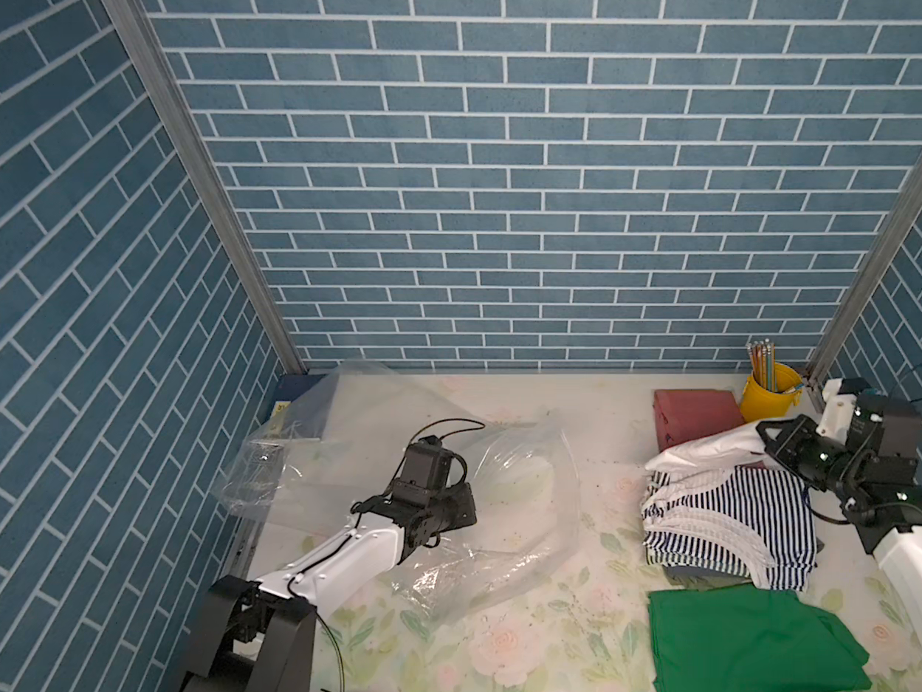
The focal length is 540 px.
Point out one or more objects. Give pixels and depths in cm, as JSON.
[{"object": "bright green garment", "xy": [720, 645], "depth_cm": 84.9}, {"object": "coloured pencils bundle", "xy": [762, 352], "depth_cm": 104.3}]
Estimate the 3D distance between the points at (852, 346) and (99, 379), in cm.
131.4
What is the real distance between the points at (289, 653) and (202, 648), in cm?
7.6
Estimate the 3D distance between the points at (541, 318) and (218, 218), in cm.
61.7
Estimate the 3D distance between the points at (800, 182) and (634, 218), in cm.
28.5
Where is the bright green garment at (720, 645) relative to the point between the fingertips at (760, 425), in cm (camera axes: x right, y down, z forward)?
-4.0, 34.4, 5.8
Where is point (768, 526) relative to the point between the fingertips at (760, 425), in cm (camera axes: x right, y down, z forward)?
6.1, 16.8, 11.5
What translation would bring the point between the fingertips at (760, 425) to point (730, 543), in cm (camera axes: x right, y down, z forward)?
-0.8, 19.5, 10.0
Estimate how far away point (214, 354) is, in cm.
96.2
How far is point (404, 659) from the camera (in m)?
0.840
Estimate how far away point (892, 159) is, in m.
0.905
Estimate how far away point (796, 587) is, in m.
0.854
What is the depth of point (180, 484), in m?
0.851
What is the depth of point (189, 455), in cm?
87.9
